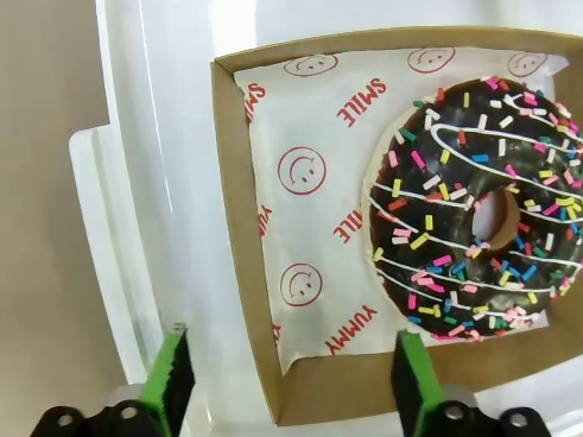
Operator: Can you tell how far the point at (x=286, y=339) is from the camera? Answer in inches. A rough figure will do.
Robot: 7 inches
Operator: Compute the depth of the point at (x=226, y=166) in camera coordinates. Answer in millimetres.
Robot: 131 millimetres
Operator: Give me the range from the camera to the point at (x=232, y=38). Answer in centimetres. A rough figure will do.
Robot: 15 centimetres
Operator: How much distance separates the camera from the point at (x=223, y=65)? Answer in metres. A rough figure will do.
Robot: 0.13 metres
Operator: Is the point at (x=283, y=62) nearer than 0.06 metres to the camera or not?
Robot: no
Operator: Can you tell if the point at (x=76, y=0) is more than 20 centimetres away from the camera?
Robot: no
